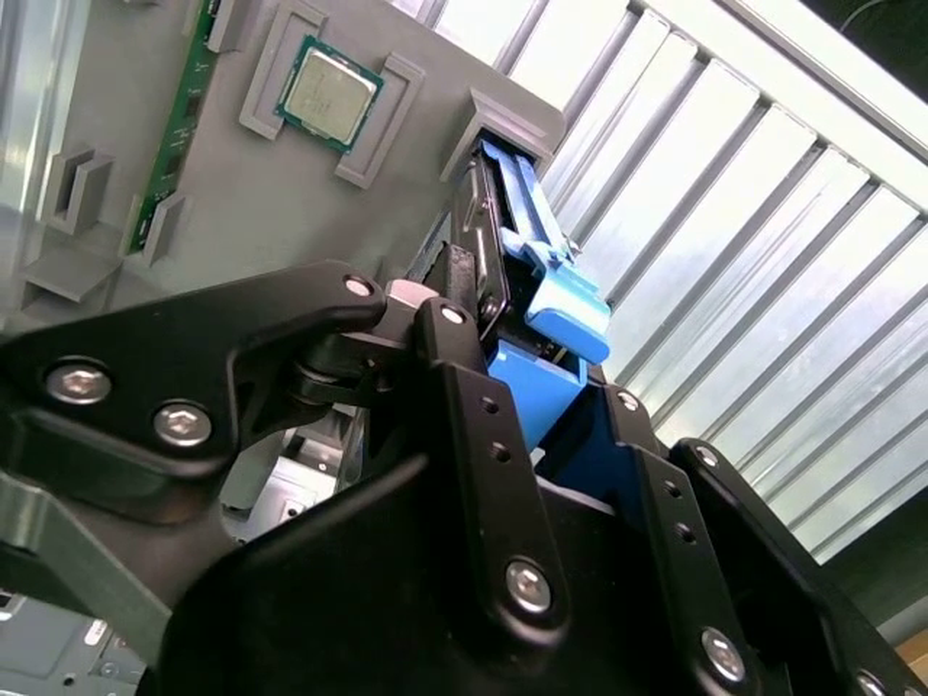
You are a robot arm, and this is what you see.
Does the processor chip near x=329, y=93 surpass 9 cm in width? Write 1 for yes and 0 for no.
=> 0
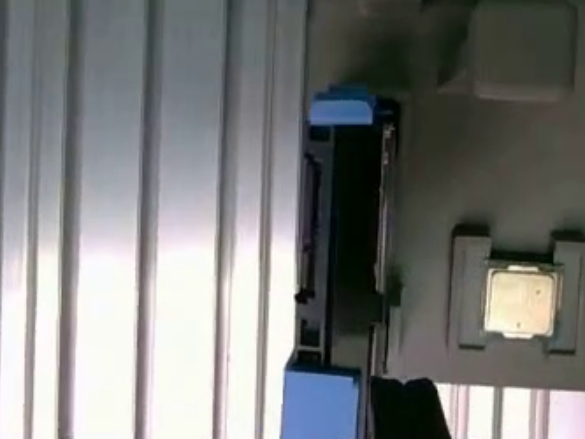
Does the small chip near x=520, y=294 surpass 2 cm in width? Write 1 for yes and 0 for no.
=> 1
